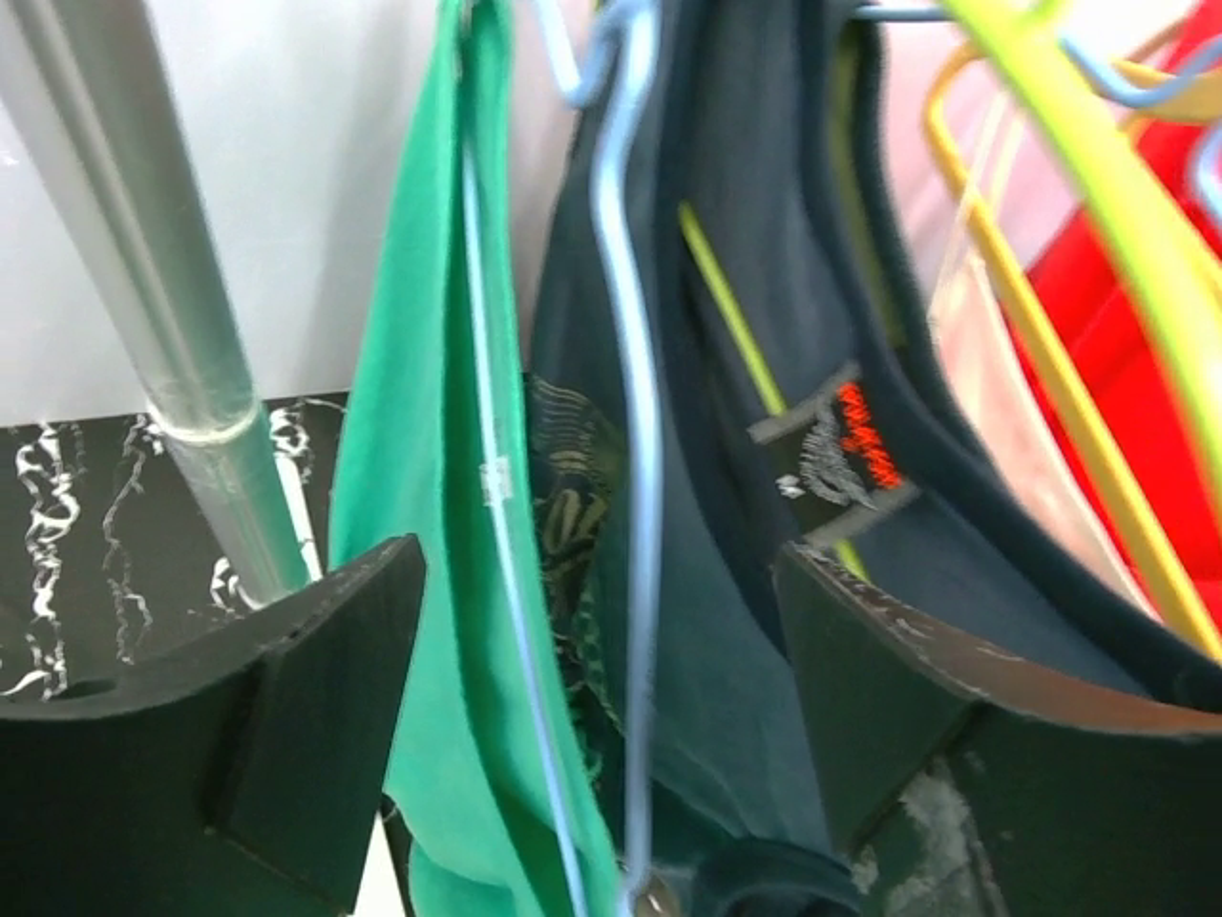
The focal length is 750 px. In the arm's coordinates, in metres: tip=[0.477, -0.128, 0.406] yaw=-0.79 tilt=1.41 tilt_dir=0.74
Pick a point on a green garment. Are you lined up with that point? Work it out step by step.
Green garment: at (482, 868)
Where the gripper would land if it went straight down: (522, 715)
Gap right in the picture ≈ -0.008 m
Gap up in the picture ≈ -0.047 m
Picture right, in the arm's axes = (cos(yaw), sin(yaw)) = (cos(-0.79), sin(-0.79)) = (0.704, -0.710)
Picture up, in the arm's axes = (-sin(yaw), cos(yaw)) = (0.710, 0.704)
Move = gap right × picture right + gap up × picture up = -0.008 × (0.704, -0.710) + (-0.047) × (0.710, 0.704) = (-0.039, -0.027) m
New position = tip + move = (0.477, -0.128) + (-0.039, -0.027) = (0.438, -0.155) m
Length of the move = √((-0.039)² + (-0.027)²) = 0.047 m
Lined up (within 0.02 m)? 0.047 ≥ 0.02, so no
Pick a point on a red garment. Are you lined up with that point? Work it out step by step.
Red garment: at (1079, 291)
Where the gripper would land if it went straight down: (522, 715)
Gap right in the picture ≈ 0.284 m
Gap up in the picture ≈ 0.230 m
Picture right, in the arm's axes = (cos(yaw), sin(yaw)) = (cos(-0.79), sin(-0.79)) = (0.704, -0.710)
Picture up, in the arm's axes = (-sin(yaw), cos(yaw)) = (0.710, 0.704)
Move = gap right × picture right + gap up × picture up = 0.284 × (0.704, -0.710) + 0.230 × (0.710, 0.704) = (0.363, -0.040) m
New position = tip + move = (0.477, -0.128) + (0.363, -0.040) = (0.840, -0.168) m
Length of the move = √(0.363² + (-0.040)²) = 0.365 m
Lined up (within 0.02 m)? 0.365 ≥ 0.02, so no
